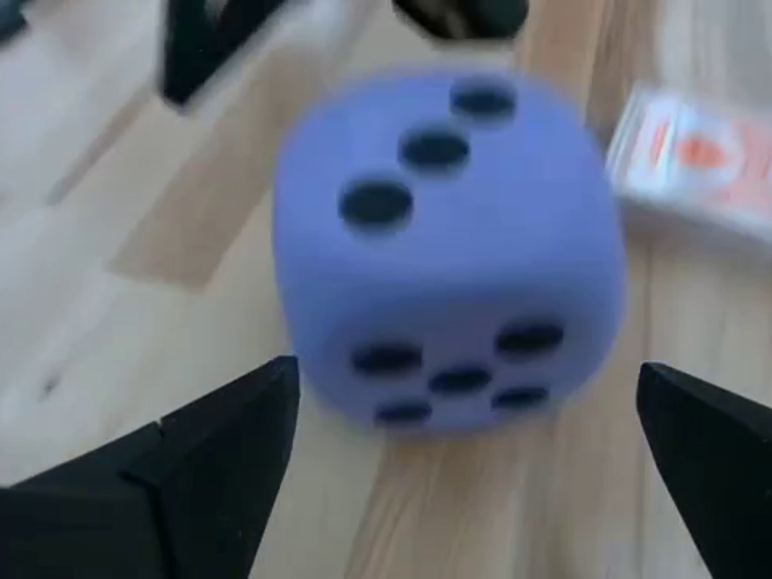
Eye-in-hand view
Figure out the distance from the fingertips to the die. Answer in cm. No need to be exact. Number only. 3
